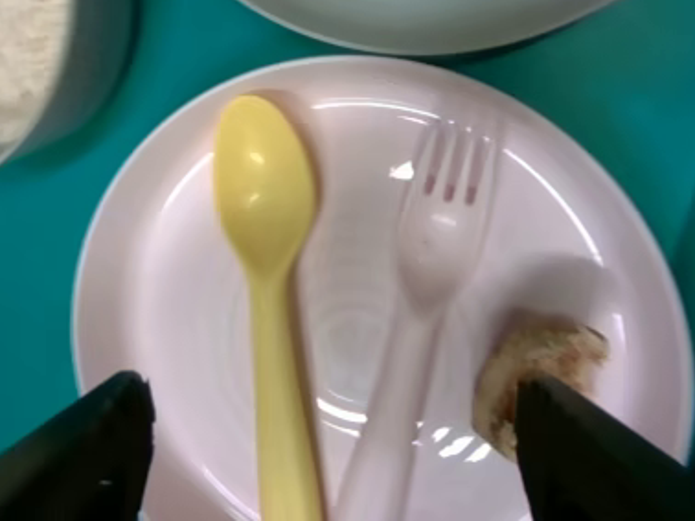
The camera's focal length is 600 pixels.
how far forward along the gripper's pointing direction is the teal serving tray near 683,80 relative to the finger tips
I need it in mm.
About 92 millimeters along the axis.
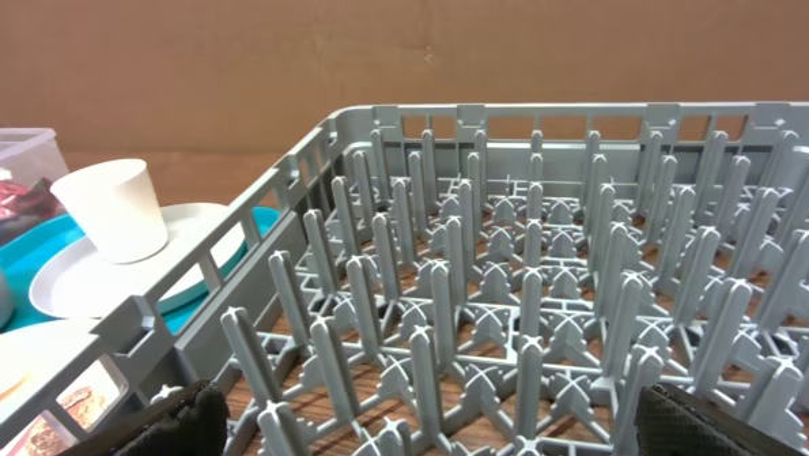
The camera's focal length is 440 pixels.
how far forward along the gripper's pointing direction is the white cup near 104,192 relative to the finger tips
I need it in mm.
About 297 millimeters along the axis.
